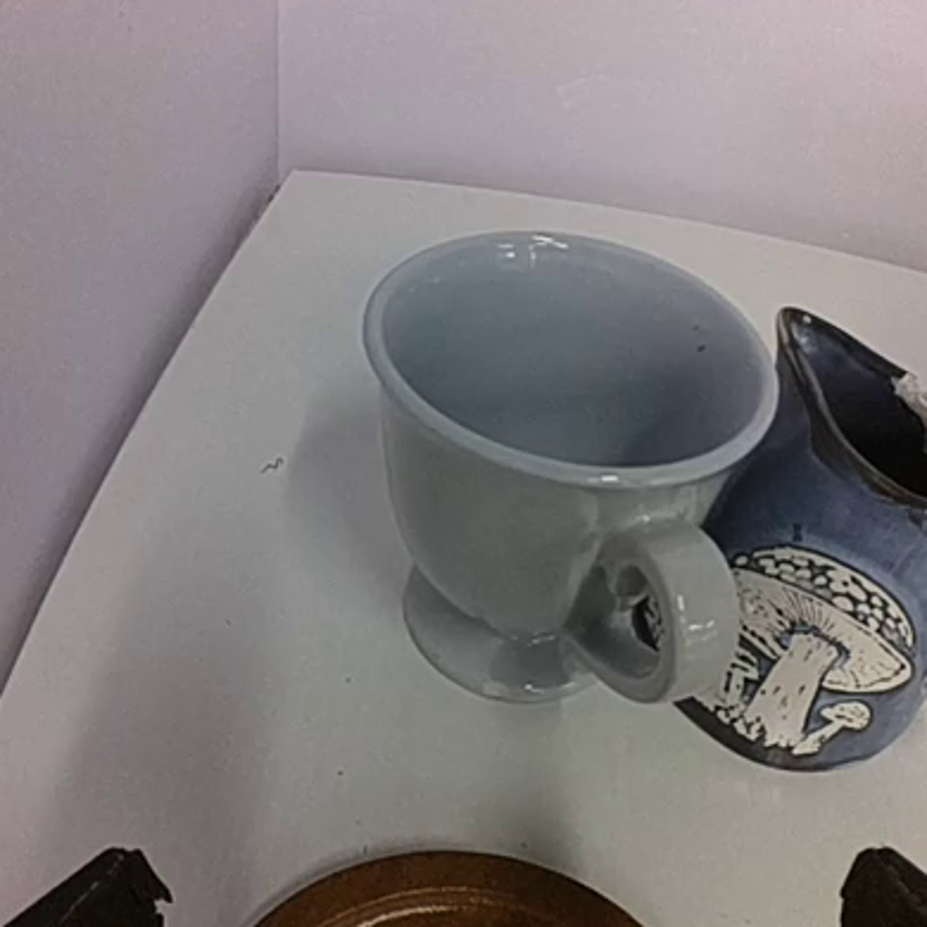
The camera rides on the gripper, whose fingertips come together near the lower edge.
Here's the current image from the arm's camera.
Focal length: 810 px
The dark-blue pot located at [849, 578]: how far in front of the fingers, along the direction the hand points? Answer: ~3.3 in
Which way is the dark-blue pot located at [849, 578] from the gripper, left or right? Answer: right
